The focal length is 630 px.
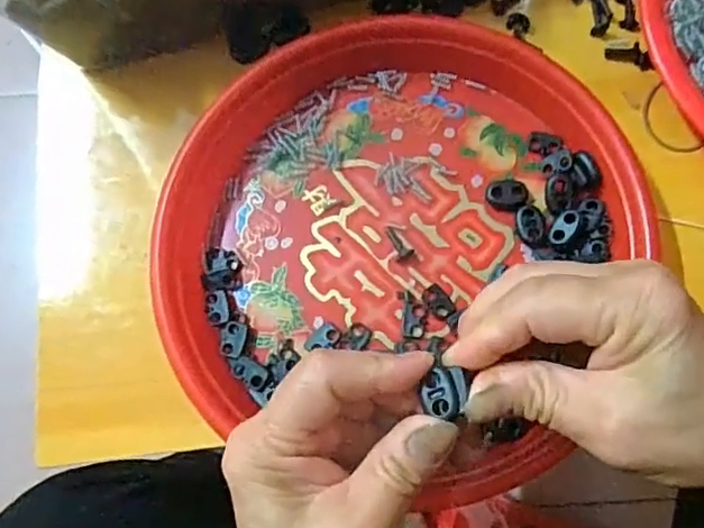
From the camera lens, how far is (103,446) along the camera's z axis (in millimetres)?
329

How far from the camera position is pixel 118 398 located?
332 millimetres

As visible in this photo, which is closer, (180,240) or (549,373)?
(549,373)

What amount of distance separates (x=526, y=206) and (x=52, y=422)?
0.856 feet

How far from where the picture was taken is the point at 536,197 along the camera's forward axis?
1.064 ft

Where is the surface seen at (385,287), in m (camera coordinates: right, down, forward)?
(0.018, 0.012, 0.323)

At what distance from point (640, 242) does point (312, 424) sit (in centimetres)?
18.1

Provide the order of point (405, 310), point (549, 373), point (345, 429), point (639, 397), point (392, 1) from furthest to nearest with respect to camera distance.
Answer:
point (392, 1), point (405, 310), point (345, 429), point (549, 373), point (639, 397)

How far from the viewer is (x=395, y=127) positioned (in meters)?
0.344

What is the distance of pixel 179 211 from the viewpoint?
0.325m

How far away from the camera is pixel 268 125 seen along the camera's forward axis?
0.350m

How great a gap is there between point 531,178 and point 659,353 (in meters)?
0.158

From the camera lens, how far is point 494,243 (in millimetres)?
322

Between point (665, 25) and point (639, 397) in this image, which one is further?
point (665, 25)

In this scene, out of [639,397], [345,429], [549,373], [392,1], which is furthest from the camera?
[392,1]

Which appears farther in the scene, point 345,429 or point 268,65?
point 268,65

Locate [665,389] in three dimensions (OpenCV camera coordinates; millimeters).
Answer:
(96, 39, 185)

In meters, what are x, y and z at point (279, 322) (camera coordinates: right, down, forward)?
(-0.036, 0.030, 0.326)

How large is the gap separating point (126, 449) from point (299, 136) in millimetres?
184

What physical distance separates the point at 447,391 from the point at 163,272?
0.524ft

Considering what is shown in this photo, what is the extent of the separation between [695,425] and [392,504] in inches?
3.96

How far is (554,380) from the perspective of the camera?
21.0cm

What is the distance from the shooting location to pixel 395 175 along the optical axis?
13.25 inches
